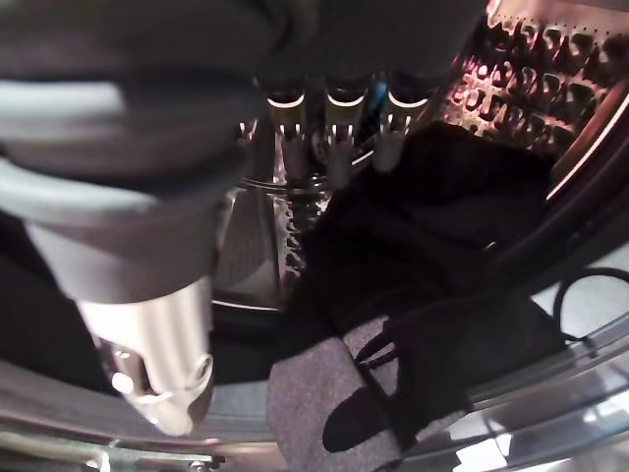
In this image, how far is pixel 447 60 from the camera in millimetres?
70

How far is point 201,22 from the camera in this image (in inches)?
1.62

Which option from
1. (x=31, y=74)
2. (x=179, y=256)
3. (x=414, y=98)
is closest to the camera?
(x=31, y=74)

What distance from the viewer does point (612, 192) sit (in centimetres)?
18.9

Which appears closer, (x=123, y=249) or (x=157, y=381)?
(x=123, y=249)

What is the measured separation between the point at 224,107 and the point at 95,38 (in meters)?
0.02

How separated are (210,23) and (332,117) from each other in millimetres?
92

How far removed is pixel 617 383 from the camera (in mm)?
160

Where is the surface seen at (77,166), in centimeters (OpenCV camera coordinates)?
(-3.4, -1.3, 4.8)

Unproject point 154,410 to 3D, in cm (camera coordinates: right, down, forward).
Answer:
(-3.9, 4.2, 8.3)

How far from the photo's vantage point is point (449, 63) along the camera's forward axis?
71 millimetres

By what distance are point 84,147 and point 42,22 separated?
1.5cm

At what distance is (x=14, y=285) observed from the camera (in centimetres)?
12.8

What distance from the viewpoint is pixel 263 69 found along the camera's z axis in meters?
0.06

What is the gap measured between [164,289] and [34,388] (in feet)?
0.37

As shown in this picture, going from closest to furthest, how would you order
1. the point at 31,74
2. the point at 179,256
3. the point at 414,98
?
1. the point at 31,74
2. the point at 179,256
3. the point at 414,98

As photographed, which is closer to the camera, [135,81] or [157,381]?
[135,81]

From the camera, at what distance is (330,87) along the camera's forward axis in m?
0.11

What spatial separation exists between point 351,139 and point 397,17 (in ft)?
0.28

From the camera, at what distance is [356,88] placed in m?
0.11

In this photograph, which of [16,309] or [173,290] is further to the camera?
[16,309]

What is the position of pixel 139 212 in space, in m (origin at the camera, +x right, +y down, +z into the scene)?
(-0.027, -0.006, 0.052)
